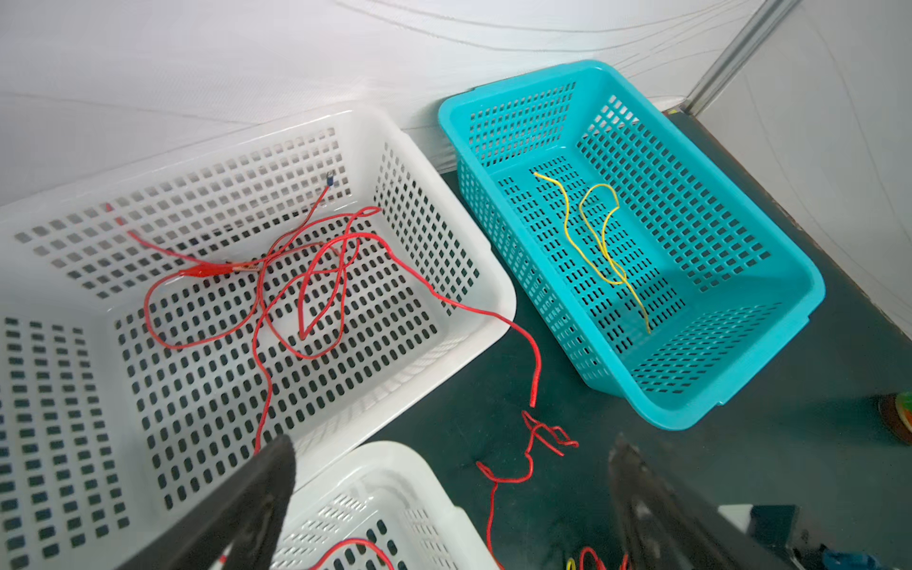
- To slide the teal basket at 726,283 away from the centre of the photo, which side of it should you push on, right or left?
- left
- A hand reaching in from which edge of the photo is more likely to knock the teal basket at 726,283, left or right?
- right
